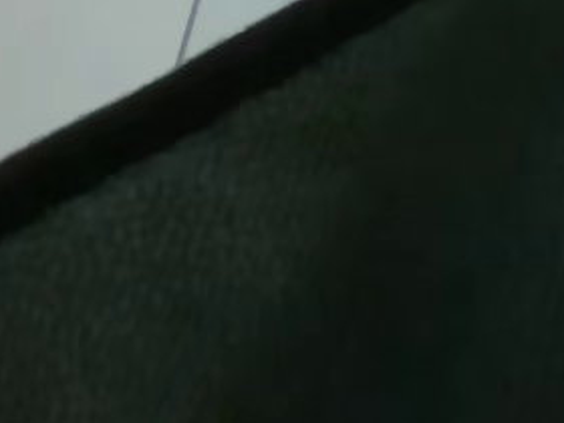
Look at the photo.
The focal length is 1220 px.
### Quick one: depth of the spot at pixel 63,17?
19.2 inches

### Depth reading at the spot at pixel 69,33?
19.3 inches

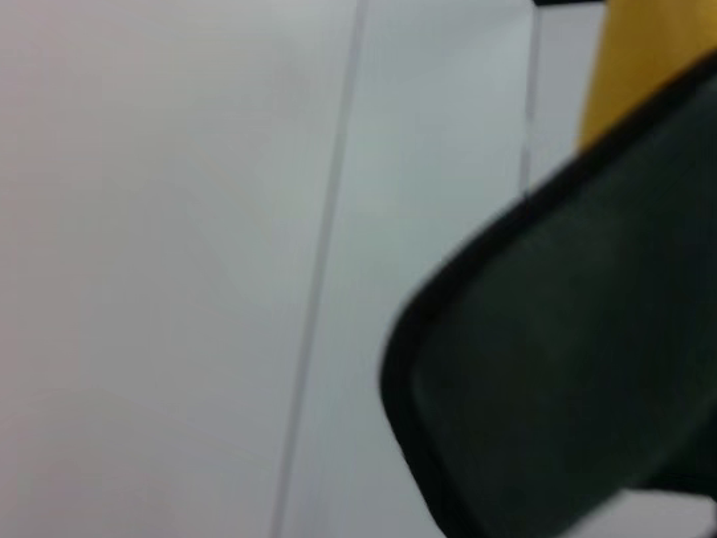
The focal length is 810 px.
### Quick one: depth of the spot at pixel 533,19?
41.3 inches

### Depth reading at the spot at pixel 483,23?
35.2 inches

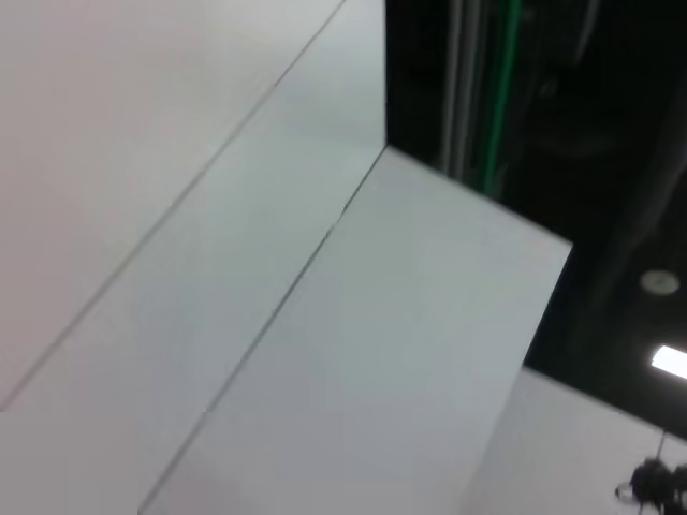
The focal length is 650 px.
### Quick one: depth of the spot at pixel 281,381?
36.4 inches

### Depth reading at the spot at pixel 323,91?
33.2 inches

